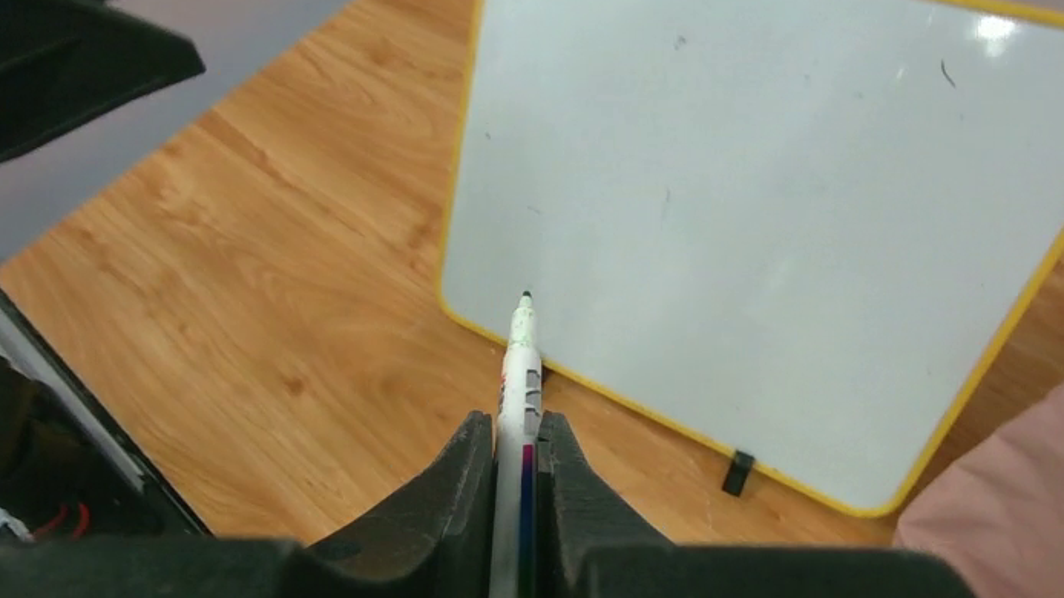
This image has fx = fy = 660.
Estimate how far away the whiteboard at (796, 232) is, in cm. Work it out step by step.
True size ≈ 34.2 cm
Edges: (458, 167), (1040, 280)
Size in the image = √((1040 − 458)² + (280 − 167)²) = 593 px
Depth = focal length × true size ÷ size in the image = 660 × 34.2 ÷ 593 = 38.1 cm
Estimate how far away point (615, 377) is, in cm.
45.0
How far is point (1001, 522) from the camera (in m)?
0.33
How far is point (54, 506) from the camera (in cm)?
47.6
